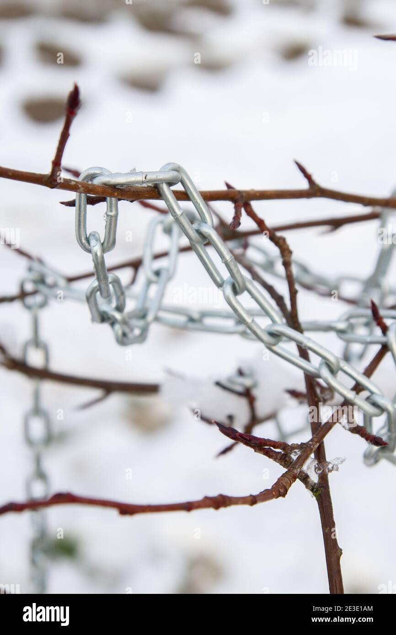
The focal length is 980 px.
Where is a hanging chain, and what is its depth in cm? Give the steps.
Location: (36, 441)
Edge pixels: (29, 278), (39, 590)
Size in pixels = √((39 - 29)² + (590 - 278)²) = 312 px
True size ≈ 24.0 cm
Distance from the camera = focal length · true size / size in pixels = 980 · 24.0 / 312 = 75.4 cm
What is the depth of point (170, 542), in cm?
105.8
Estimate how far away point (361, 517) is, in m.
1.05
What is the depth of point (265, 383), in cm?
71.6
